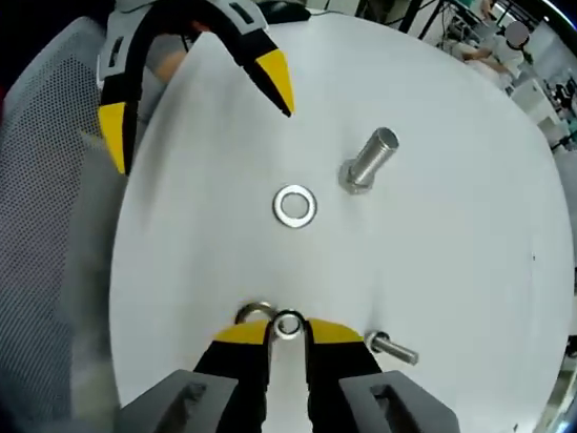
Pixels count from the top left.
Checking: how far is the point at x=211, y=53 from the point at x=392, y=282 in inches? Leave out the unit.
13.5
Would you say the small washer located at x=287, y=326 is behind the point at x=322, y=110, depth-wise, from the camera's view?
no
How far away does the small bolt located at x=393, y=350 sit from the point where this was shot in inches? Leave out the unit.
4.7
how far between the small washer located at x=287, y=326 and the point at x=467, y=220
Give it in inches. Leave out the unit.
8.8
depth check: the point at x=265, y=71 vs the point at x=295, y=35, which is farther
point at x=295, y=35
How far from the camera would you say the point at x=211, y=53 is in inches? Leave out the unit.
9.1
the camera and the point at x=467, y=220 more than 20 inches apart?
no
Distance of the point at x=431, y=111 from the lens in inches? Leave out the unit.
9.2
